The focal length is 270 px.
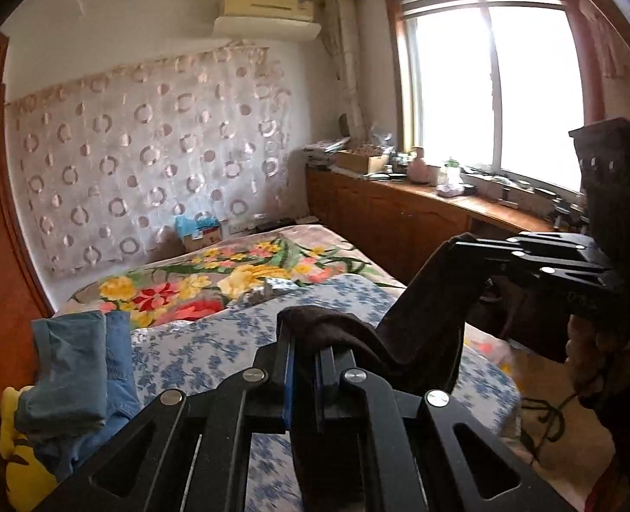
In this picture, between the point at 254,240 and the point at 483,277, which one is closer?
the point at 483,277

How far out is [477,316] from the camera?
4.236 feet

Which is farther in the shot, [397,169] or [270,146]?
[270,146]

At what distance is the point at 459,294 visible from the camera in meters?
0.147

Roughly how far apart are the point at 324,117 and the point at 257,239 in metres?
1.373

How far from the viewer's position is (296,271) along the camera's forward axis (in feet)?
3.828

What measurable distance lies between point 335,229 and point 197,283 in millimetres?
1302

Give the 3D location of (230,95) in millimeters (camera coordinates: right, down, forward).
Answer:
(-617, -1199, 1664)

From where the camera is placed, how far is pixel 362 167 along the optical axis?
1773 mm

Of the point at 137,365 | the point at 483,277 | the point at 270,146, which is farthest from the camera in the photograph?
the point at 270,146

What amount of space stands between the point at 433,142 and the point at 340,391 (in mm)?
2014

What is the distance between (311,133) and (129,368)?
2.225 m

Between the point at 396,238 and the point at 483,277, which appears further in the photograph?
the point at 396,238

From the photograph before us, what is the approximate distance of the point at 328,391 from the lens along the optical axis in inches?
2.89

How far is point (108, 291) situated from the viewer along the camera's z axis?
0.944m

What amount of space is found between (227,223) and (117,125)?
46.08 inches

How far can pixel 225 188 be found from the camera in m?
1.933

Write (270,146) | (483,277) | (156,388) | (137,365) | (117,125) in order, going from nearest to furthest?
(483,277), (156,388), (137,365), (117,125), (270,146)

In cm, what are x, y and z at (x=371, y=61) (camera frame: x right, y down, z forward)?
(46.0, -153.1, 167.4)

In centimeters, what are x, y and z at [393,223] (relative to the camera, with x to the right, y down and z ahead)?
(50.0, -20.8, 164.0)

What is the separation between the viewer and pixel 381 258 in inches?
71.71

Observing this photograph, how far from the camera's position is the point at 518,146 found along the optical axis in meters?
1.177

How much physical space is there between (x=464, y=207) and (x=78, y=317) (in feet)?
4.883
